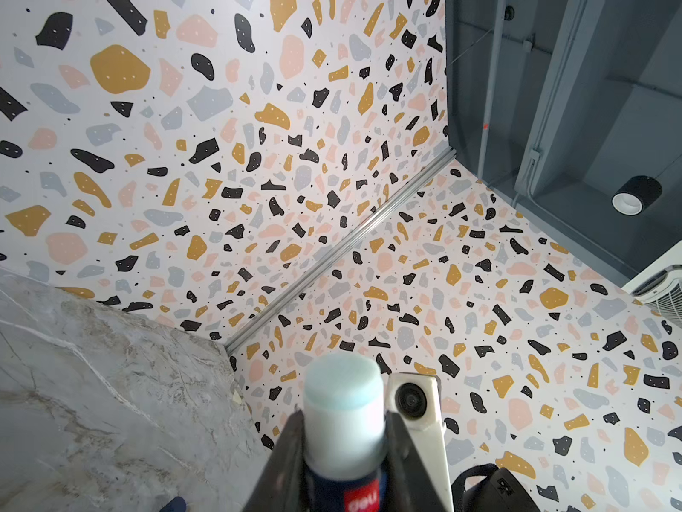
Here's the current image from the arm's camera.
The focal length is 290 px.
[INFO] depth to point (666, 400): 57 cm
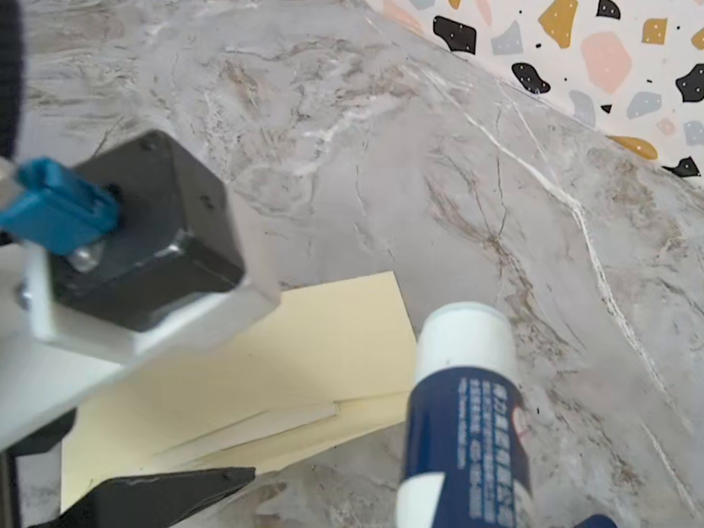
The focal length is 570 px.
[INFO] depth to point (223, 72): 57 cm
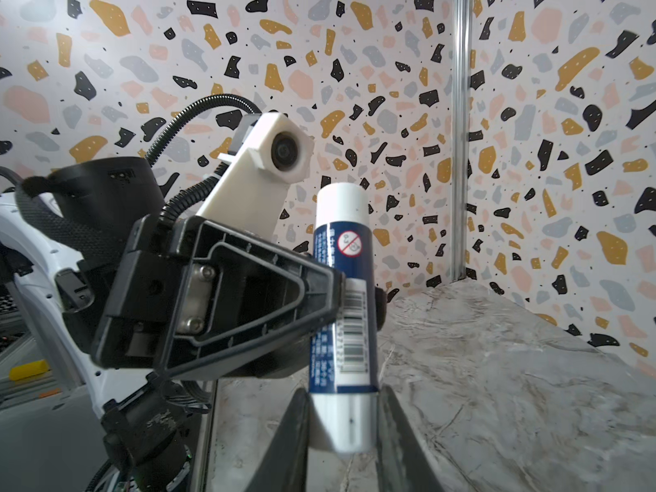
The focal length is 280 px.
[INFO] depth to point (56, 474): 45 cm
